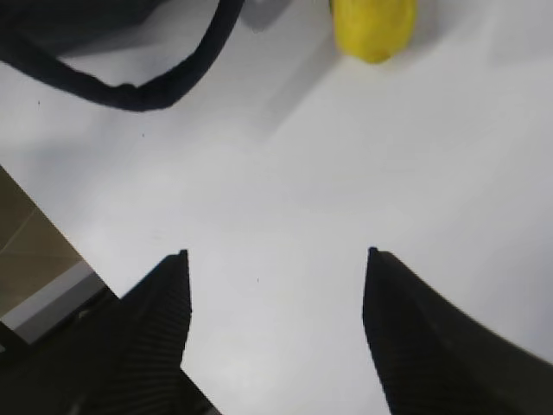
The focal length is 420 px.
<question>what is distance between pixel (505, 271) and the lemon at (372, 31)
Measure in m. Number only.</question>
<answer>0.149</answer>
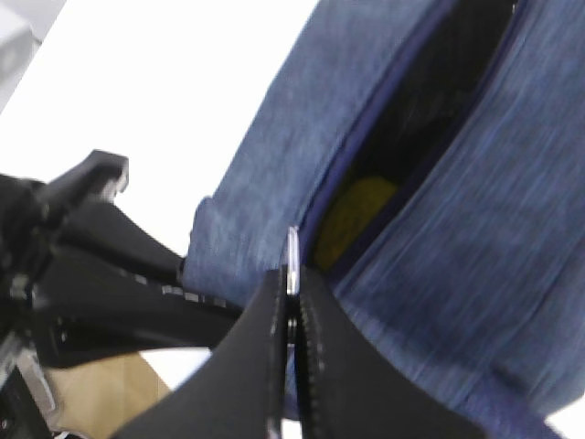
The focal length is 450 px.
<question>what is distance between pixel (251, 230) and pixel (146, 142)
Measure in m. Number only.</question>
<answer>0.384</answer>
